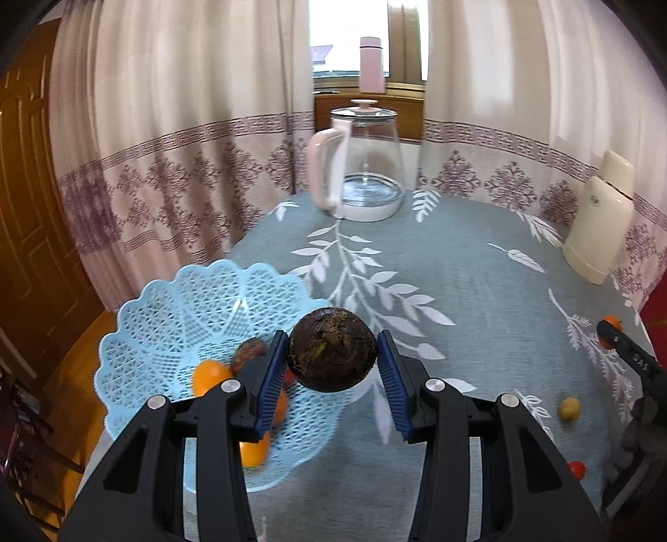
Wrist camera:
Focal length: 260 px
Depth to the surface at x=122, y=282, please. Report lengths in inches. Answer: Somewhere near 42.6 inches.
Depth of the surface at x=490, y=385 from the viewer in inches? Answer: The camera is 7.7 inches from the surface at x=490, y=385.
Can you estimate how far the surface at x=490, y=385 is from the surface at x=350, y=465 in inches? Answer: Just about 5.9 inches.
